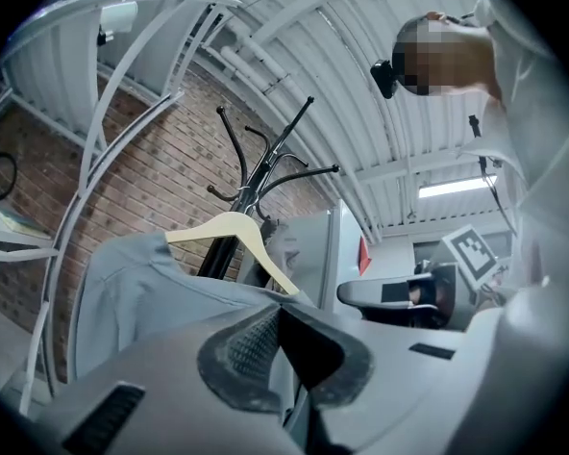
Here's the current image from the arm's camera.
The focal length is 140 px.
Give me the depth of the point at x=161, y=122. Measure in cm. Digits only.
56.1
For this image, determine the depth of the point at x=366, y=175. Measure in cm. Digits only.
180.8
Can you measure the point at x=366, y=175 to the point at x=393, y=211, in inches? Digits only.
50.9
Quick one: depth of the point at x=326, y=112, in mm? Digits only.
1314
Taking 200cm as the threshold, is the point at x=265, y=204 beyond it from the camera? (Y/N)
N
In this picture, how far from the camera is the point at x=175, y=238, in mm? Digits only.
200
